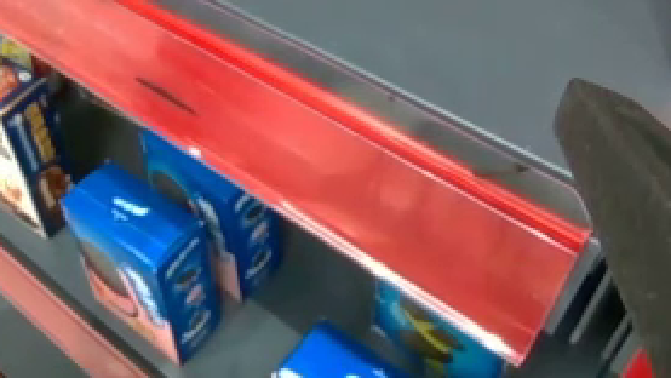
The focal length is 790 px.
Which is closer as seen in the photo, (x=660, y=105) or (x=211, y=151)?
(x=660, y=105)

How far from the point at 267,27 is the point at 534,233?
9.5cm

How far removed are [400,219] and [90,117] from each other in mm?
478

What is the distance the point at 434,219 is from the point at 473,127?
25mm

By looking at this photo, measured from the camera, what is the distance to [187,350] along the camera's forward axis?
22.82 inches

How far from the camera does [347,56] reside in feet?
0.73

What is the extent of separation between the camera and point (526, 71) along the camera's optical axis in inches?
8.59

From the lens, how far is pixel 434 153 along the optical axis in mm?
205

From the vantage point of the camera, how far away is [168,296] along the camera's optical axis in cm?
52.6

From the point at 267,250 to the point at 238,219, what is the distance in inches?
2.61

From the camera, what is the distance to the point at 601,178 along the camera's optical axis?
0.383 feet

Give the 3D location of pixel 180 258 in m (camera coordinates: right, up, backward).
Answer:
(-0.103, -0.046, -0.517)

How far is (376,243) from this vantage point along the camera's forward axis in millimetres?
223

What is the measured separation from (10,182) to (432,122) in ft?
1.64

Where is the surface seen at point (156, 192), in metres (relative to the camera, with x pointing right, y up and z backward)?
(-0.125, -0.003, -0.535)

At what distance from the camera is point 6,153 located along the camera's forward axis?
1.882ft

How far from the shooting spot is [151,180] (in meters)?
0.56

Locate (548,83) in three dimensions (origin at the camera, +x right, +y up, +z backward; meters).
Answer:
(0.054, 0.028, -0.216)

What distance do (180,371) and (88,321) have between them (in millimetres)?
91
